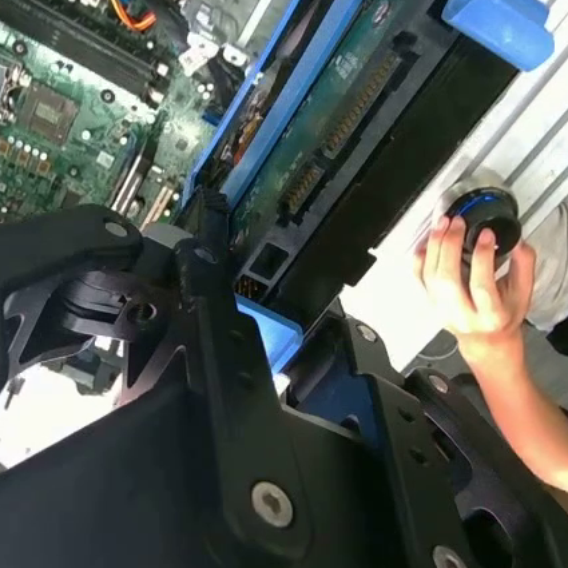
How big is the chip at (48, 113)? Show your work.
Real size ≈ 4.1 cm
Edges: (24, 101), (71, 125)
Size in the image = sqrt((71 - 24)^2 + (125 - 101)^2) = 53 px
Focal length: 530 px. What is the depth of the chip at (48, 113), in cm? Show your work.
Distance = focal length * real size / size in the image = 530 * 4.1 / 53 = 41.0 cm
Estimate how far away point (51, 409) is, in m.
0.653
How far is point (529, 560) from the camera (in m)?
0.085
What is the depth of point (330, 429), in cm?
9.0
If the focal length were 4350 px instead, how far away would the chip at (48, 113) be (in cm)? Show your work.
Distance = focal length * real size / size in the image = 4350 * 4.1 / 53 = 336.5 cm
